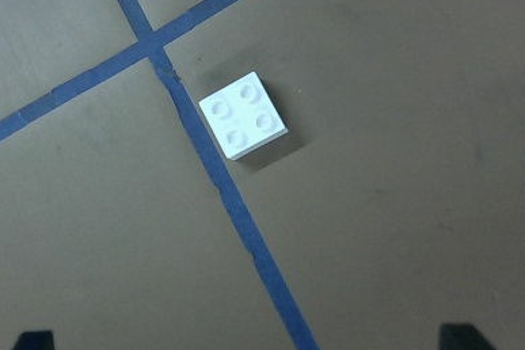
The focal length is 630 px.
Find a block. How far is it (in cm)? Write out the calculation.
Location: (243, 120)
Endpoints: (226, 87), (258, 147)
Apparent span = √((258 - 226)² + (147 - 87)²) = 68 px
Physical span ≈ 3.3 cm
Distance from the camera = focal length · physical span / apparent span = 630 · 3.3 / 68 = 30.6 cm
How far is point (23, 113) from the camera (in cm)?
35.4
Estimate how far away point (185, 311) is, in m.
0.322
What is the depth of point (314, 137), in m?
0.315
